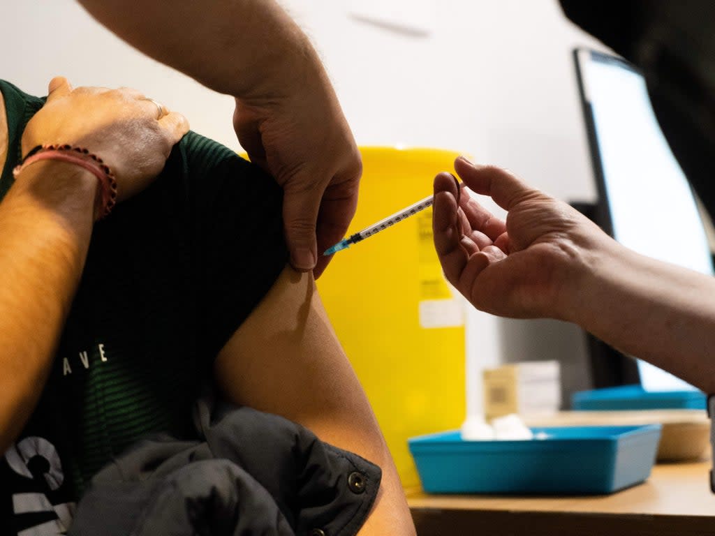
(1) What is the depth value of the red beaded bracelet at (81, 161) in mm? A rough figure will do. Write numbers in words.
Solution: eight hundred sixty-eight millimetres
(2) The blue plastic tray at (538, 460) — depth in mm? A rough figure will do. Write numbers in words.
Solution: one thousand eighty-two millimetres
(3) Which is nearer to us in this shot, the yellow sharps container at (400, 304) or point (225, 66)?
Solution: point (225, 66)
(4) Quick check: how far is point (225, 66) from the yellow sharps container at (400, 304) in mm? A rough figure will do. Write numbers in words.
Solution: three hundred forty-two millimetres
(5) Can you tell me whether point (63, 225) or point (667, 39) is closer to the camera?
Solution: point (63, 225)
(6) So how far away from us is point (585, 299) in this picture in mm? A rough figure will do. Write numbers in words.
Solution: nine hundred fifty-nine millimetres
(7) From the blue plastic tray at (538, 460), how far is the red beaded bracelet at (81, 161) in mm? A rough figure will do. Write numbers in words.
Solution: four hundred seventy-nine millimetres
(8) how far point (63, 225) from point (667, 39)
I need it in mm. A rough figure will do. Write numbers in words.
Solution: four hundred ninety-five millimetres
